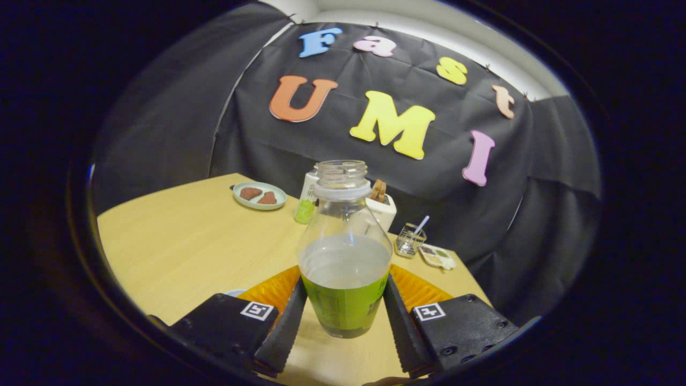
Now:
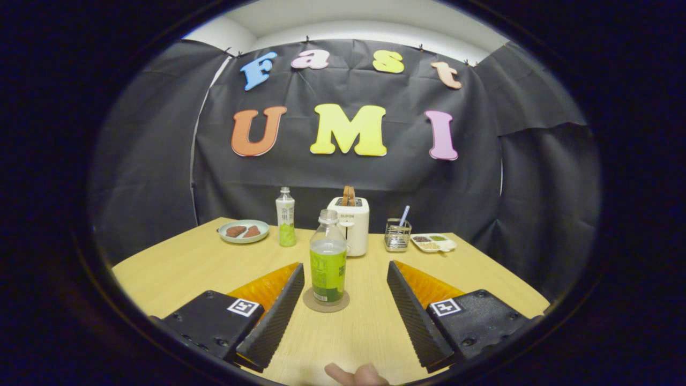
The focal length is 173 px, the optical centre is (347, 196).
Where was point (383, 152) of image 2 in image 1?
[420, 156]
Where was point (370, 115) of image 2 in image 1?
[418, 116]
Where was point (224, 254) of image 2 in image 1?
[234, 217]
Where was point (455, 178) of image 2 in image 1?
[475, 202]
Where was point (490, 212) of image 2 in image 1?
[491, 241]
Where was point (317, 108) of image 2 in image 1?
[369, 93]
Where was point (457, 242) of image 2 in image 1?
[457, 262]
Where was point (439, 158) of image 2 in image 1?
[468, 180]
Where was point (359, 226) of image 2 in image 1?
[382, 224]
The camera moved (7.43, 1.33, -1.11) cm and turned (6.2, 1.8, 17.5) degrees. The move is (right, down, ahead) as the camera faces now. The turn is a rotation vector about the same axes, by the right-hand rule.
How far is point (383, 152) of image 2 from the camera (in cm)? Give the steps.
In image 1: (420, 156)
Lens distortion: too large to triangulate
Estimated depth ≈ 72.1 cm
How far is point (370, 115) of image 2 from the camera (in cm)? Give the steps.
In image 1: (418, 116)
Lens distortion: too large to triangulate
Estimated depth ≈ 71.1 cm
